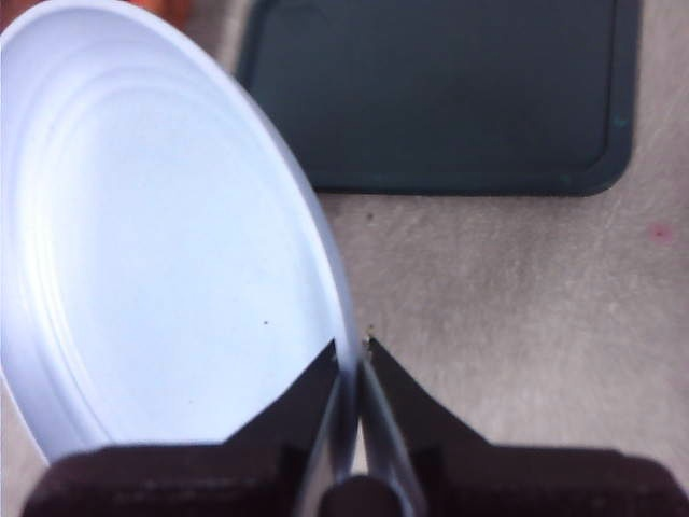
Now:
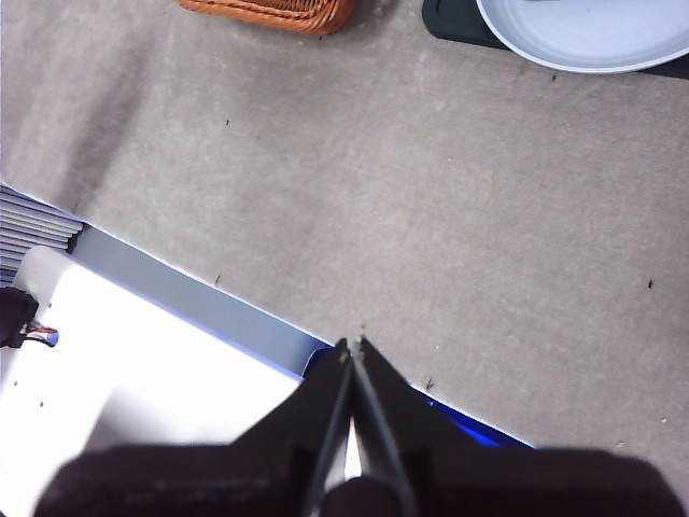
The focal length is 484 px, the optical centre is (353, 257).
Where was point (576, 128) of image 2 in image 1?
[407, 273]
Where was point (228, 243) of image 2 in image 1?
hidden
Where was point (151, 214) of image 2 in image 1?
out of view
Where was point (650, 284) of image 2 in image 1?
hidden
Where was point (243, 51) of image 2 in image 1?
hidden
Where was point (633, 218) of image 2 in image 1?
[493, 375]
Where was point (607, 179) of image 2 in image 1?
[454, 330]
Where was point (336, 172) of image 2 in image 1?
hidden
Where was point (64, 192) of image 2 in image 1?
out of view
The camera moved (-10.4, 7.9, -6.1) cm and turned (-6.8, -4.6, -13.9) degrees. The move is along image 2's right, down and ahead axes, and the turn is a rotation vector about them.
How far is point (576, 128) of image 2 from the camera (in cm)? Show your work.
Match in image 1: (407, 273)
Lens distortion: small
With the camera's turn undone = (407, 273) rotated by (6.8, 4.6, 13.9) degrees = (448, 233)
Disparity in x = 448 - 576 = -128 px
Pixels from centre = 448 - 353 = 95 px
Depth = (focal length × move right - pixels from centre × move ahead) / disparity = (484 × (-10.4) - 95 × (-6.1)) / (-128) = (-5033.6 - (-579.5)) / (-128) = -4454.1 / (-128) = 34.8 cm
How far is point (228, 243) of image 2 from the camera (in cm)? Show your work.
Match in image 1: hidden, so can't triangulate
Depth by eye ≈ 45.8 cm
